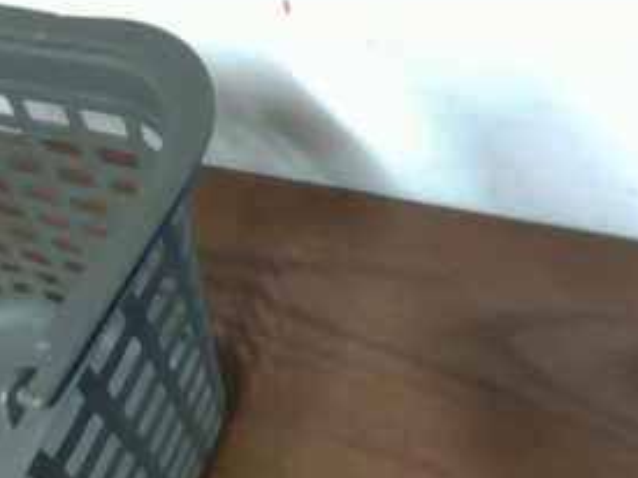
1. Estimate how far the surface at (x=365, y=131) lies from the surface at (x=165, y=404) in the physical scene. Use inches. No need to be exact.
11 inches
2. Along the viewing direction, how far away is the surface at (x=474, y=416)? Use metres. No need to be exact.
0.50 metres
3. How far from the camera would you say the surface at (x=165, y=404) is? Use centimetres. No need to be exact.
36 centimetres
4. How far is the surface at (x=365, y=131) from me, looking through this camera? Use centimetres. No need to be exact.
57 centimetres
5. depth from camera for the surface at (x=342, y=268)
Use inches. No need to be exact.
23 inches
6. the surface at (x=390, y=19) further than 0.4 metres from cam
yes
